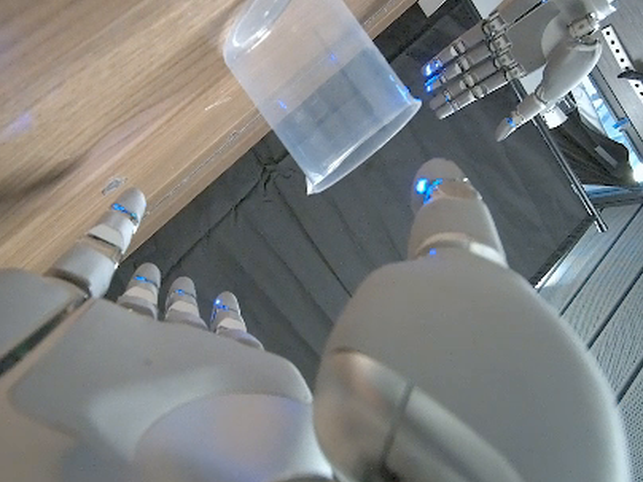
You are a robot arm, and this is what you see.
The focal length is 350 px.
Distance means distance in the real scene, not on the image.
1. Any idea how far point (401, 45) is from point (315, 140)? A rough figure will do.
Around 0.91 m, point to point.
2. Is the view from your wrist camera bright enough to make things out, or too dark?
Bright enough
3. How far from the camera would you say point (561, 64) is? A rough figure will do.
0.45 m.
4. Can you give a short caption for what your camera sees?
A robotic hand reaches toward a translucent plastic cup by a wooden surface.
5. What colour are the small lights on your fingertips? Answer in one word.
Blue
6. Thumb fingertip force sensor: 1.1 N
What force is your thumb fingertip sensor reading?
1.1 N
7. Of the cup @ (317, 89) and point (500, 8), which sits deeper in the scene?
Looks like point (500, 8).
